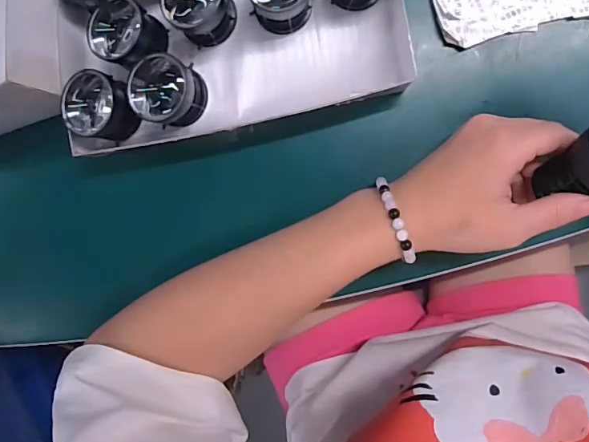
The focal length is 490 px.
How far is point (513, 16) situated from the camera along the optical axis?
270 mm

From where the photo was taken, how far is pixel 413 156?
11.20 inches

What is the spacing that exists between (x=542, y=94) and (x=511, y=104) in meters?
0.022

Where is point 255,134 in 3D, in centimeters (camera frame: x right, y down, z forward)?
(-2.4, -5.0, 29.5)

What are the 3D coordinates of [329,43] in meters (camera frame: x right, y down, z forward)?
(0.018, -0.105, 0.281)

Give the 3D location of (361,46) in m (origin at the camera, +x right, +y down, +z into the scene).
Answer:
(0.037, -0.103, 0.279)

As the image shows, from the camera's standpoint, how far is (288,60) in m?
0.283

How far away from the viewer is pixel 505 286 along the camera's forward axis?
49.9 centimetres

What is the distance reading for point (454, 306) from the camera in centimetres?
50.0

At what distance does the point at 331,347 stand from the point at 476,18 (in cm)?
31.9

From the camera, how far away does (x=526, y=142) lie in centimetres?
22.5

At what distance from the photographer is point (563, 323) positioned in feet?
1.414

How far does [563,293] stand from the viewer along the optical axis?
48.0 centimetres

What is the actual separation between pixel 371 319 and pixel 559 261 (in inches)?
8.68

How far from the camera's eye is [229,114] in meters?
0.285
